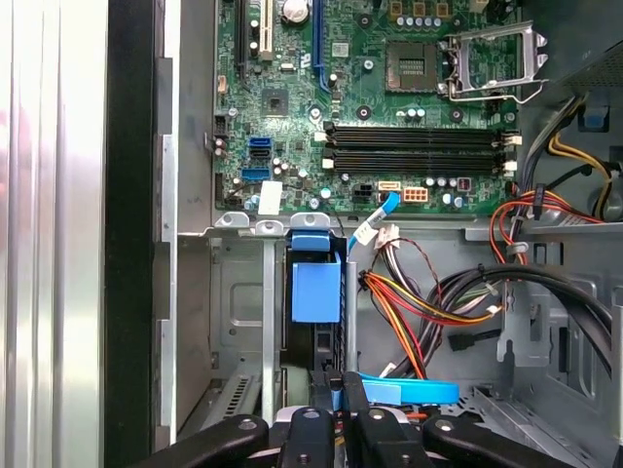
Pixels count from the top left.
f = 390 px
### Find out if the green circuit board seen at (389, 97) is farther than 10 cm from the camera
Yep.

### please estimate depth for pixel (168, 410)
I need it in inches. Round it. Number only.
6

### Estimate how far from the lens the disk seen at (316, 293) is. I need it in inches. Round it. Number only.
7

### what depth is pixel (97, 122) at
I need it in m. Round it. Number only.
0.33

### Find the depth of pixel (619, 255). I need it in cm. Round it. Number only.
21

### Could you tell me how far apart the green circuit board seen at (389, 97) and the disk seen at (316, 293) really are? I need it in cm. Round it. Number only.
21

